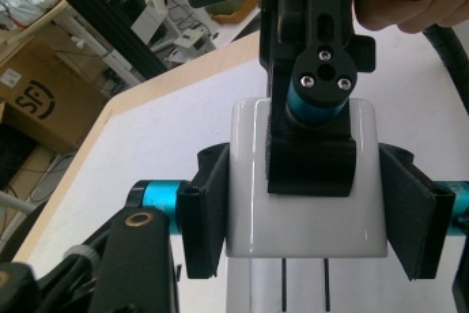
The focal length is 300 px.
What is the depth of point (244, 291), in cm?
20.3
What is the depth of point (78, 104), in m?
2.325
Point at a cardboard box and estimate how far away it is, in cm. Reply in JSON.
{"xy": [55, 101], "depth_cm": 217.9}
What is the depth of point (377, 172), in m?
0.094
